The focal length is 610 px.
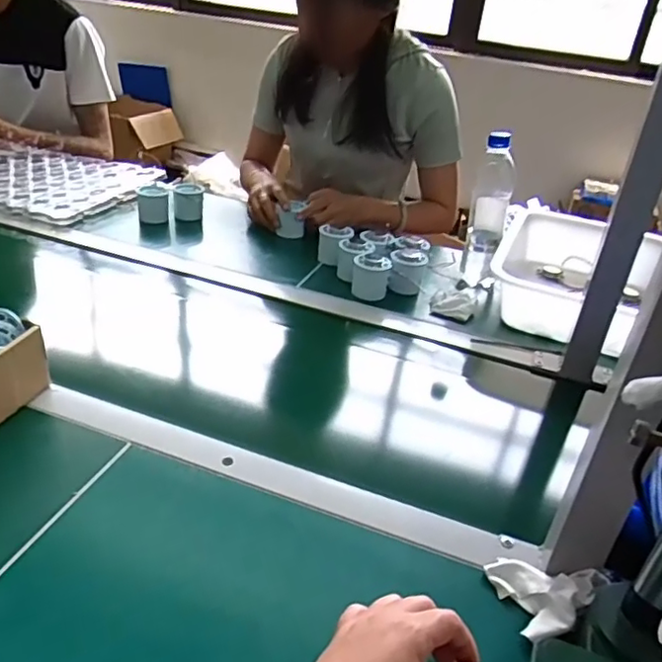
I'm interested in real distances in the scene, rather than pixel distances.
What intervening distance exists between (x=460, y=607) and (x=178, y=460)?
278 mm

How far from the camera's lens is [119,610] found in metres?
0.457

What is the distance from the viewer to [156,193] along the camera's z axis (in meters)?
1.090

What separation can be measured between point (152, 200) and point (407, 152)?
0.488 meters

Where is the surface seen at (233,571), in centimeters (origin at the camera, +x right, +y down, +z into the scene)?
(-7.9, 19.6, 49.7)

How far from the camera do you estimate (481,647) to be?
44.8 centimetres

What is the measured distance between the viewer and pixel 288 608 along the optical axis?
18.67 inches

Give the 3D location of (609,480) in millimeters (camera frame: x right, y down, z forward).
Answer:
(198, 107, 435)

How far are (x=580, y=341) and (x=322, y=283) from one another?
0.407m

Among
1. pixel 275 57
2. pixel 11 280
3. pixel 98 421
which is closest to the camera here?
pixel 98 421

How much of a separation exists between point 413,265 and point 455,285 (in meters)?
0.118

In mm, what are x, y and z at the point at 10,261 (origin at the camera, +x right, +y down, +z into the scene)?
(-865, -188, 1647)

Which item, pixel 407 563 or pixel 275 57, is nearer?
pixel 407 563

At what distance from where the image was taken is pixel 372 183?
3.929 ft

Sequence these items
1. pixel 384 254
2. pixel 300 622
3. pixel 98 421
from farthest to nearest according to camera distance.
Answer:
pixel 384 254, pixel 98 421, pixel 300 622

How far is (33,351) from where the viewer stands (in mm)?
616

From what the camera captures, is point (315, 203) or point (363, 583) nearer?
point (363, 583)

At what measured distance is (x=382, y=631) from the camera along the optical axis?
37.8 centimetres

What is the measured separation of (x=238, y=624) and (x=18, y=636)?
0.152 meters

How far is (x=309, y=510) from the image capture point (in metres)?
0.543

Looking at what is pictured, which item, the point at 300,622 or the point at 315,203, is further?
the point at 315,203

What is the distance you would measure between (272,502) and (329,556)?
2.84 inches

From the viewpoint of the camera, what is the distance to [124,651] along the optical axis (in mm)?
431
